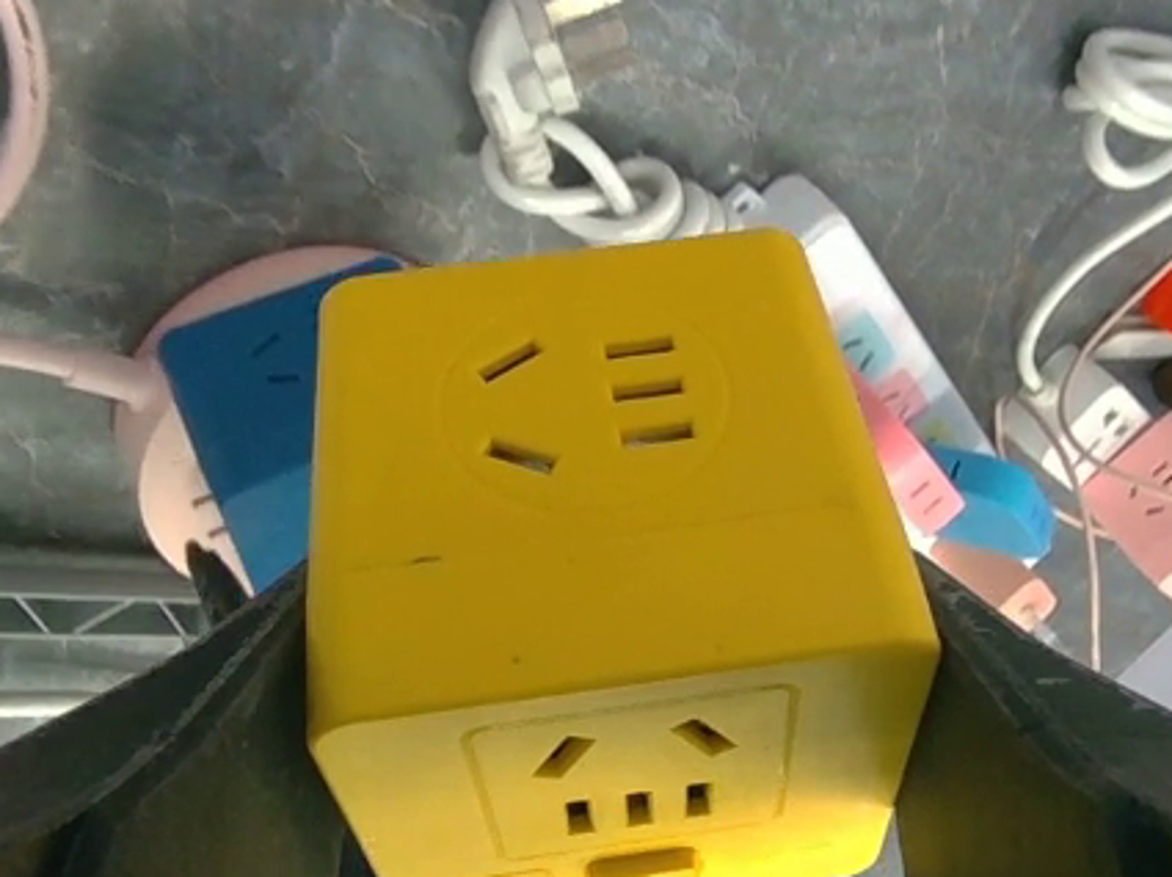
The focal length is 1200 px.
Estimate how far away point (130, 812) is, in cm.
7.4
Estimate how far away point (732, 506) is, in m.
0.120
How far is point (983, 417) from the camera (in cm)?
53.6
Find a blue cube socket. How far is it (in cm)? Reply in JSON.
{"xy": [1002, 525], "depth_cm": 43.0}
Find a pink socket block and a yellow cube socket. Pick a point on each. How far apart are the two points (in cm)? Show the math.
Pink socket block: at (1165, 539), depth ≈ 52.7 cm
Yellow cube socket: at (621, 624), depth ≈ 11.3 cm
Offset across the image ≈ 23.8 cm
Depth offset = 52.7 - 11.3 = 41.4 cm
Distance = sqrt(offset across the image^2 + depth offset^2) = sqrt(23.8^2 + 41.4^2) = 47.8 cm
